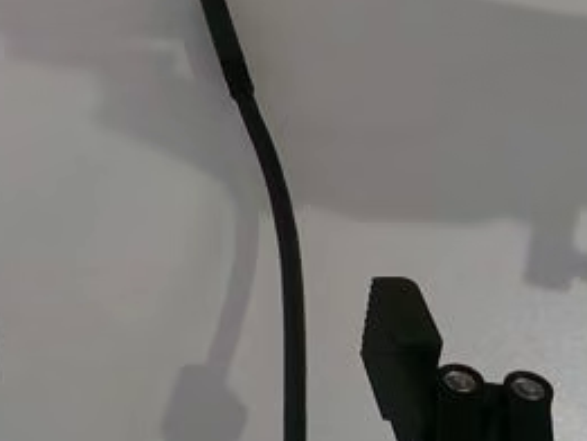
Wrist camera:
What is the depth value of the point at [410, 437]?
158 mm

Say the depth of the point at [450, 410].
152 mm

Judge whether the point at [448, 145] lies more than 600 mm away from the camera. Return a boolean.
False

